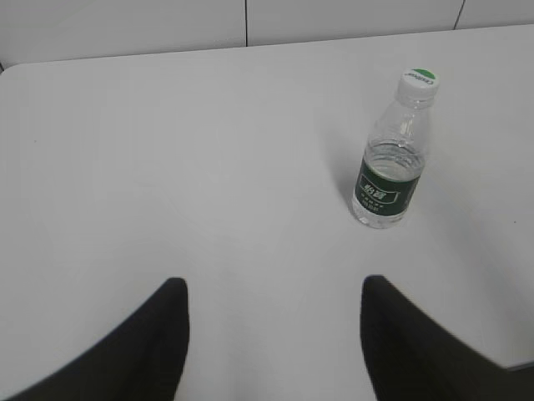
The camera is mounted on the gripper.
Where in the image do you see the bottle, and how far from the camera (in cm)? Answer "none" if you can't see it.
(389, 171), 38.3 centimetres
